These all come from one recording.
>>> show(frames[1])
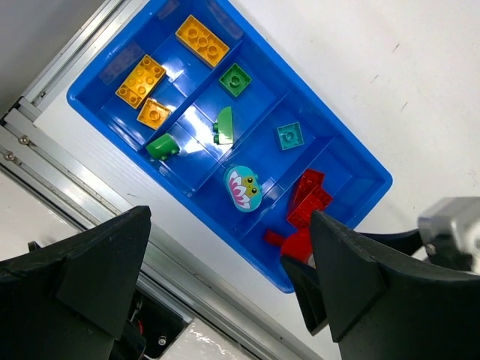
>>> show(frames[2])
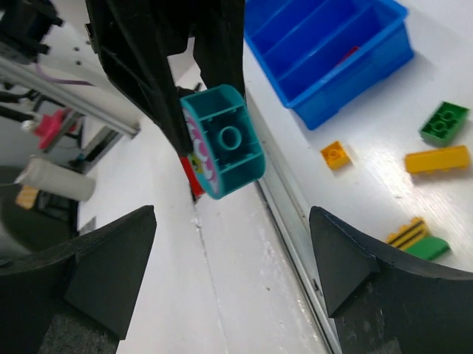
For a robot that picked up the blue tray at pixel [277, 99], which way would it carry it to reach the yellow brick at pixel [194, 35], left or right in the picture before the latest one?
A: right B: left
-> B: left
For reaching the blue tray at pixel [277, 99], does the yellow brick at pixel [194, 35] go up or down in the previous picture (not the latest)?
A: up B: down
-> B: down
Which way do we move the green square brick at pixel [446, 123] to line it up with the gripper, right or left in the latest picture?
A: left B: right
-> A: left
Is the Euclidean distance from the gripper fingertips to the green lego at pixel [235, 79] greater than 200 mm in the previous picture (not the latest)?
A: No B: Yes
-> B: Yes
